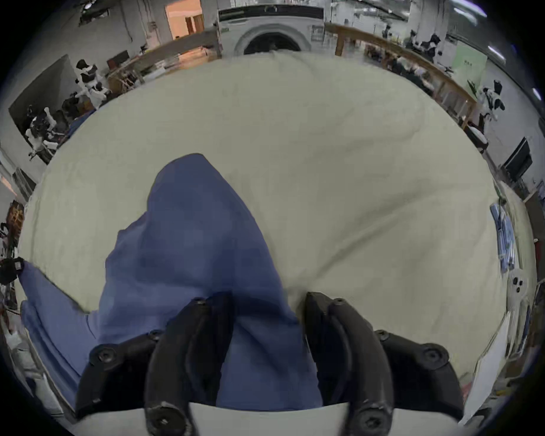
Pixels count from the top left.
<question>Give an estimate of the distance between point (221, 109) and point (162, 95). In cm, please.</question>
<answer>23.3cm</answer>
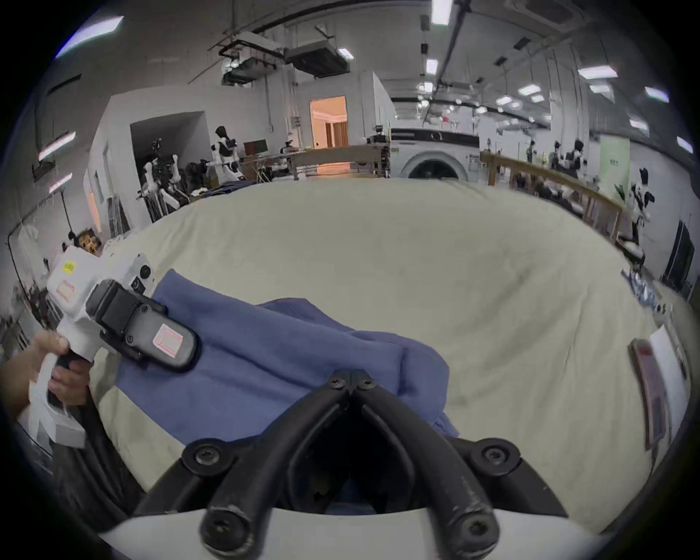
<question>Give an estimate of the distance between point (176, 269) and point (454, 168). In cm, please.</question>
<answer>143.9cm</answer>
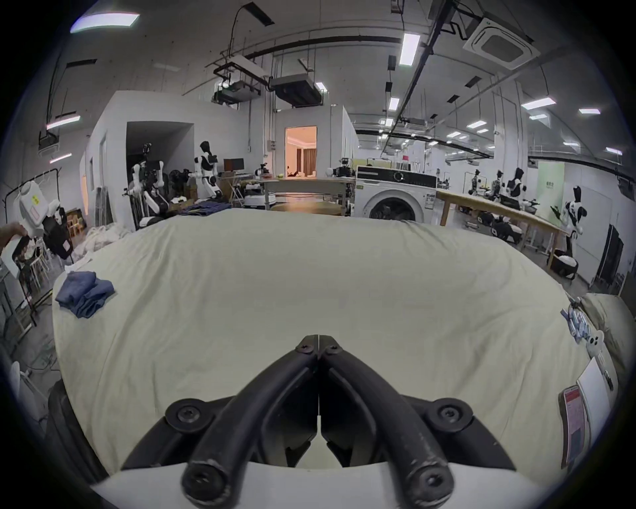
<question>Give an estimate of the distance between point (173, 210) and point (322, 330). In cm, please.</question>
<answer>318.7cm</answer>
